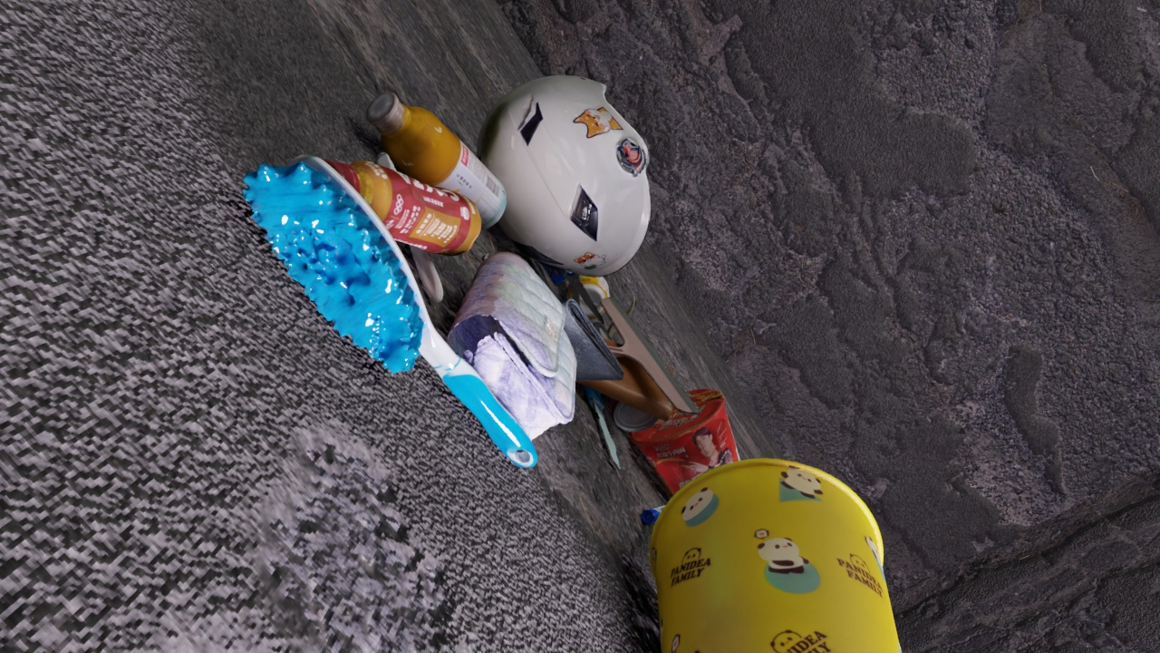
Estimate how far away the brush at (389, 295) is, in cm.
60.3
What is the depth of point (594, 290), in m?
1.208
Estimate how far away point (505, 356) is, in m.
0.729
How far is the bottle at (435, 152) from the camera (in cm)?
86.6
